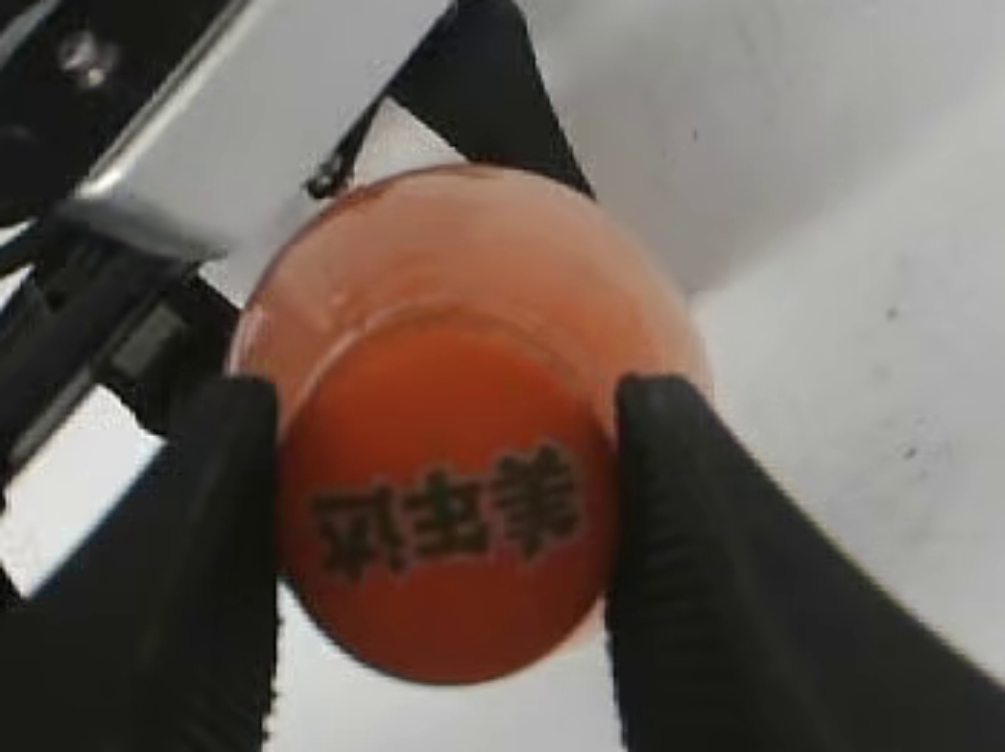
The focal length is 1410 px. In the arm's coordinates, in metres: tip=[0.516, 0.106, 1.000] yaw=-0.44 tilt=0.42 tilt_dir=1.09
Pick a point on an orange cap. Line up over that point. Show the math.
Orange cap: pixel (444, 537)
Where the gripper would land: (451, 488)
Offset right in the image: about -0.001 m
Offset up in the image: about -0.003 m
Image right, in the arm's axes = (cos(yaw), sin(yaw)) = (cos(-0.44), sin(-0.44)) = (0.905, -0.426)
Image up, in the arm's axes = (-sin(yaw), cos(yaw)) = (0.426, 0.905)
Move = offset right * image right + offset up * image up = -0.001 * (0.905, -0.426) + (-0.003) * (0.426, 0.905) = (-0.002, -0.002) m
New position = tip + move = (0.516, 0.106) + (-0.002, -0.002) = (0.514, 0.104) m
Length of the move = sqrt((-0.002)^2 + (-0.002)^2) = 0.003 m
Lined up already (within 0.02 m)? 0.003 < 0.02, so yes
